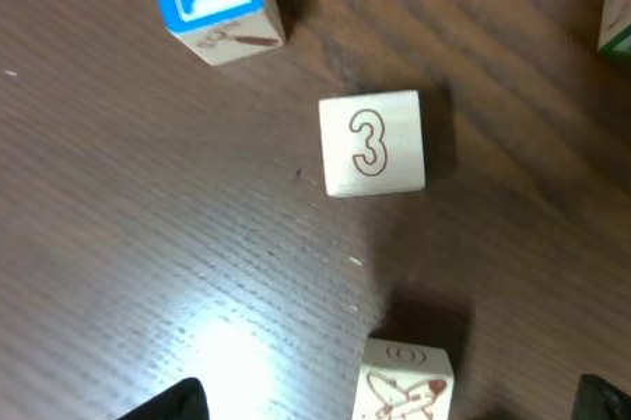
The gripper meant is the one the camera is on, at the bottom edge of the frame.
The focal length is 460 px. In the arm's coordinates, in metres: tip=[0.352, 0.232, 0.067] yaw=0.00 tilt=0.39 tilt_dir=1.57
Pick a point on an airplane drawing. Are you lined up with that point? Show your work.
Airplane drawing: pixel (406, 401)
Where the gripper would land: (382, 346)
Gap right in the image ~ 0.007 m
Gap up in the image ~ -0.014 m
Image right, in the arm's axes = (cos(yaw), sin(yaw)) = (cos(0.00), sin(0.00)) = (1.000, 0.000)
Image up, in the arm's axes = (-sin(yaw), cos(yaw)) = (0.000, 1.000)
Move = gap right * image right + gap up * image up = 0.007 * (1.000, 0.000) + (-0.014) * (0.000, 1.000) = (0.007, -0.014) m
Goal = tip + move = (0.352, 0.232) + (0.007, -0.014) = (0.359, 0.218) m
Length of the move = sqrt(0.007**2 + (-0.014)**2) = 0.016 m
Lined up (within 0.02 m)? 0.016 < 0.02, so yes
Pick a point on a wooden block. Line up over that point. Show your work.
Wooden block: pixel (228, 28)
Where the gripper would land: (382, 346)
Gap right in the image ~ -0.048 m
Gap up in the image ~ 0.102 m
Image right, in the arm's axes = (cos(yaw), sin(yaw)) = (cos(0.00), sin(0.00)) = (1.000, 0.000)
Image up, in the arm's axes = (-sin(yaw), cos(yaw)) = (0.000, 1.000)
Move = gap right * image right + gap up * image up = -0.048 * (1.000, 0.000) + 0.102 * (0.000, 1.000) = (-0.048, 0.102) m
Goal = tip + move = (0.352, 0.232) + (-0.048, 0.102) = (0.304, 0.334) m
Length of the move = sqrt((-0.048)**2 + 0.102**2) = 0.113 m
Lined up before the move (within 0.02 m)? 0.113 >= 0.02, so no
